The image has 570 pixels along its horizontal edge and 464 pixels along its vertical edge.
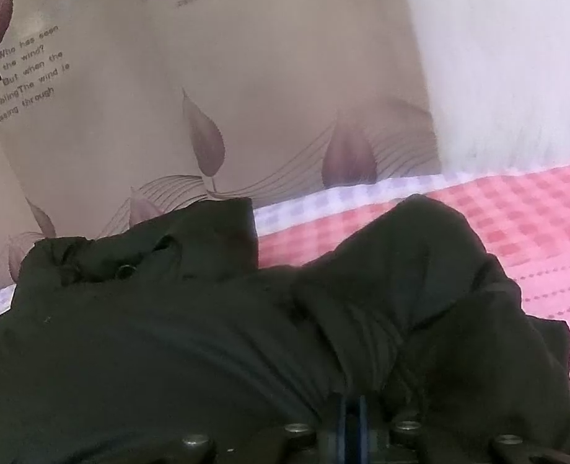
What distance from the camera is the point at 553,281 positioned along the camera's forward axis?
9.24 inches

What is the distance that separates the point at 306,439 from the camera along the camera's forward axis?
91 millimetres

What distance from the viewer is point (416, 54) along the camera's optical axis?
0.392 meters

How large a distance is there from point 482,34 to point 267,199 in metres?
0.275

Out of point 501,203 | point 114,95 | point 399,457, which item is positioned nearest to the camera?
point 399,457

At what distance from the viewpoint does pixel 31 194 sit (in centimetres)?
53.4

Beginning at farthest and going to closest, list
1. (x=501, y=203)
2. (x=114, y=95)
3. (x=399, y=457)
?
(x=114, y=95), (x=501, y=203), (x=399, y=457)

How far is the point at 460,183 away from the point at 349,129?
0.117 m

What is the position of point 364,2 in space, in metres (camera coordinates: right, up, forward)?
(0.061, 0.205, 0.372)

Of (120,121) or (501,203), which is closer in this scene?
(501,203)

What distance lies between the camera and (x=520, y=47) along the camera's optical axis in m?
0.381

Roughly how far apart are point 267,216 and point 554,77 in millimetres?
323

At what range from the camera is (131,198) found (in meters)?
0.508

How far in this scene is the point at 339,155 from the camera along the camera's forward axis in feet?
1.485

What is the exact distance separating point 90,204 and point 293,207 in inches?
9.58

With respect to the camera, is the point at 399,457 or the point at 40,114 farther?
the point at 40,114

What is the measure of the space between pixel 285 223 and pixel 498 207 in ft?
0.652

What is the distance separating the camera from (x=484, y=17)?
0.376 metres

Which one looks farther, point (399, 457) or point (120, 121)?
point (120, 121)

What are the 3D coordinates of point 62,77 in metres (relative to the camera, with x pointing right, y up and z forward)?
(-0.240, 0.170, 0.438)

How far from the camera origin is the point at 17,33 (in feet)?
1.347

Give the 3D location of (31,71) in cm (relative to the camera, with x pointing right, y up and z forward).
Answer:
(-27.9, 18.2, 43.3)

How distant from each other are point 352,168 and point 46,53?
0.350 meters
